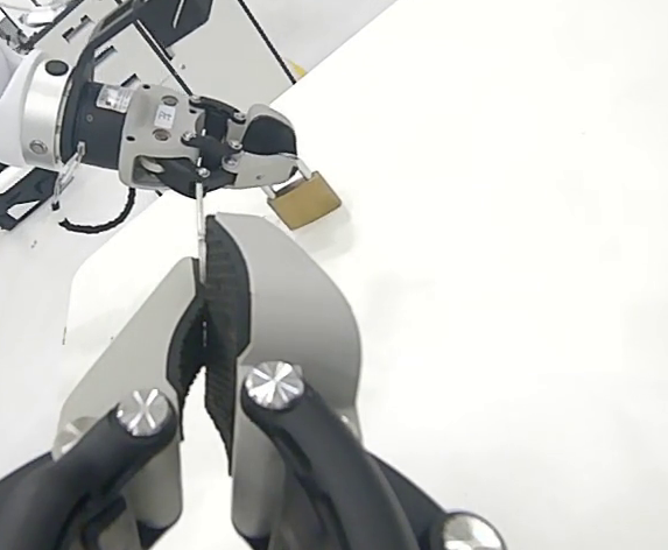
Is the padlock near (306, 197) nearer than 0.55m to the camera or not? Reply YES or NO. YES
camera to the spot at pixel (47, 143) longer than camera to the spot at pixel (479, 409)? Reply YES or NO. YES
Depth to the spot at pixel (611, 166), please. 0.326m
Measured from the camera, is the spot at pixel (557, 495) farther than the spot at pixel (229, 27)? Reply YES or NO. NO
